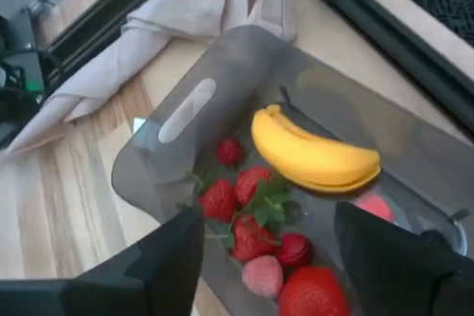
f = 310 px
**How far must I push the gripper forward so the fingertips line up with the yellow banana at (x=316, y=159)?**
About 9.3 cm.

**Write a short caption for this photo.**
Gripper above a bin of fruit

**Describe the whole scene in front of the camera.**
A translucent gray bin sits on a light wooden surface, holding a yellow banana and several red and pink berries, some with green leaves. Two dark gripper fingers reach in from the bottom of the view. A pale cloth lies on the surface beyond the bin.

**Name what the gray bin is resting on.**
A light wooden surface

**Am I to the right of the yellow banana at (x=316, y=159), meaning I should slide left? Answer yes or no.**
no

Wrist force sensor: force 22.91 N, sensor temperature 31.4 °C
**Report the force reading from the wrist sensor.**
22.91 N

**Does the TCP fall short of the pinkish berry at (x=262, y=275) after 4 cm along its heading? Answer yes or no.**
yes

